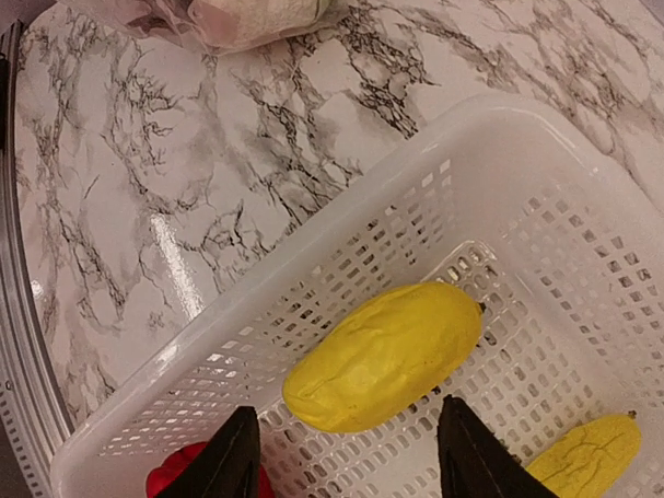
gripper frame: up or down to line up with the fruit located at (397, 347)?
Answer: Shift down.
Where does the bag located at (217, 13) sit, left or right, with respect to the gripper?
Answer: Going by the photo, left.
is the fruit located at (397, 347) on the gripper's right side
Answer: Yep.
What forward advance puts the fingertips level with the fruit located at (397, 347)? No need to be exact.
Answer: The fruit located at (397, 347) is 7 centimetres ahead.
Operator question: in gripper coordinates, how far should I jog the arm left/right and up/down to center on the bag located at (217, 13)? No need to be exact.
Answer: Go 9 centimetres to the left and 13 centimetres up.
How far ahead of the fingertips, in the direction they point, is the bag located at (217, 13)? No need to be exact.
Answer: 21 centimetres ahead.
